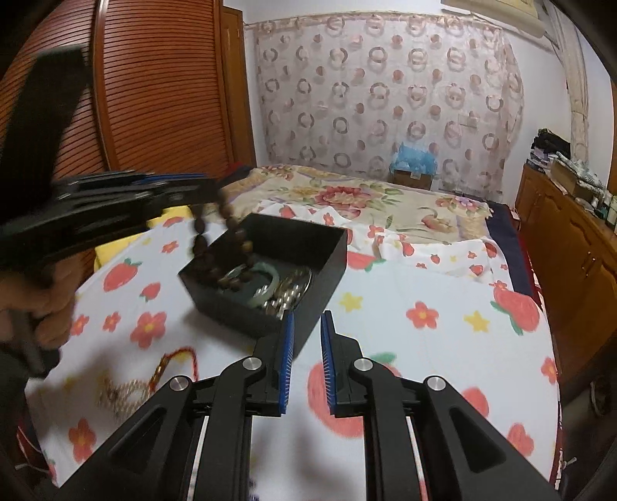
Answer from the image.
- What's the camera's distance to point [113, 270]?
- 0.32 m
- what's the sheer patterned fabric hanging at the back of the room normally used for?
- It's a curtain, normally used to cover a window for privacy and to soften the light.
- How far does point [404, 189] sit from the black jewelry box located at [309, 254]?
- 1.07 m
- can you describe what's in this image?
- A gripper's black jaws point at a white cloth printed with fruit and flowers, where an open dark box holds bangles and beads, with more beaded jewelry lying beside it, another black gripper-like device at the left, and a curtain and wooden cabinets behind.
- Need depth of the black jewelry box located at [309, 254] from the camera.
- 0.28 m
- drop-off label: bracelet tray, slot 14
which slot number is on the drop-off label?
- slot 14
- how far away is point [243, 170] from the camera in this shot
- 1.29 m
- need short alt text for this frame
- A robot gripper over a fruit-and-flower print cloth with a dark open box of bracelets and other jewelry on it.
